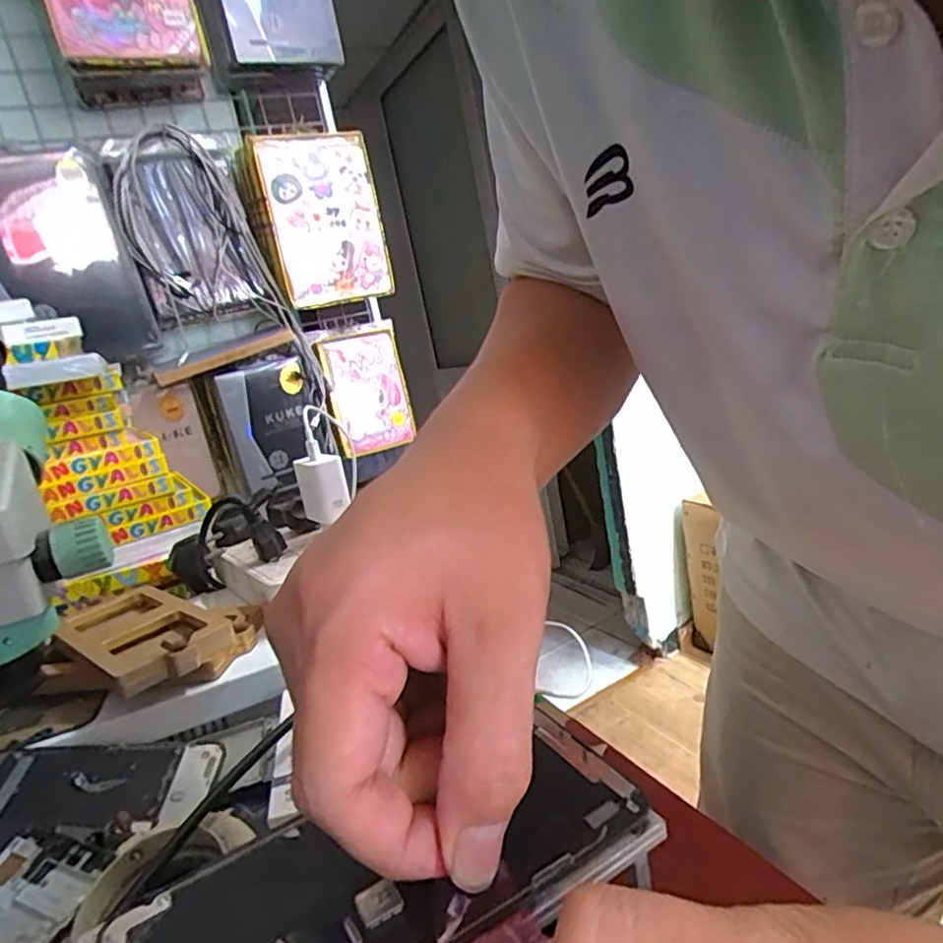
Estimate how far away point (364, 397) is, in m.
1.184
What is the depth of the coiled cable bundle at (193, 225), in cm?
102.7
